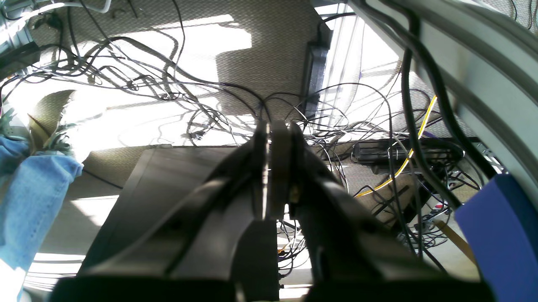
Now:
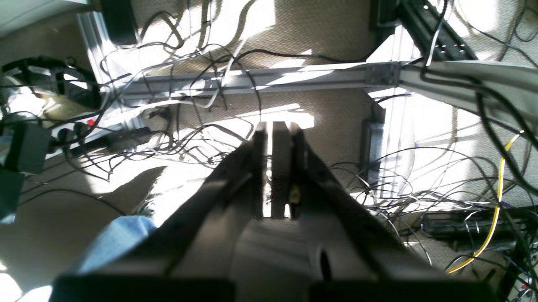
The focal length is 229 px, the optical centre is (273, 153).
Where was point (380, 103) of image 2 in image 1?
[327, 22]
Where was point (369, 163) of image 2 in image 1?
[308, 95]
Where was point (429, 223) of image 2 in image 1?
[359, 151]
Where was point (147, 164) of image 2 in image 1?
[47, 87]
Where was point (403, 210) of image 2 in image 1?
[339, 140]
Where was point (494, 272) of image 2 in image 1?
[407, 188]
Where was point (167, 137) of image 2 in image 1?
[64, 53]
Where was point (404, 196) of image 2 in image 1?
[341, 127]
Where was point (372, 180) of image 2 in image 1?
[310, 112]
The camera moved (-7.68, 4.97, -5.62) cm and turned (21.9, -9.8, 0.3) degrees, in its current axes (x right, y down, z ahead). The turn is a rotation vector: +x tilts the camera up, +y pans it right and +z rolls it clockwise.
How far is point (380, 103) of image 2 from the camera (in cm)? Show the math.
Same point in image 1: (327, 22)
Lens distortion: small
Without the rotation = (327, 22) rotated by (-21.9, 9.8, -0.3) degrees = (360, 117)
Shift in x = 360 − 380 = -20 px
Pixels from centre = 360 − 273 = 87 px
Depth = (focal length × move right − pixels from centre × move ahead) / shift = (229 × (-7.68) − 87 × (-5.62)) / (-20) = (-1758.72 − (-488.94)) / (-20) = -1269.78 / (-20) = 63.5 cm
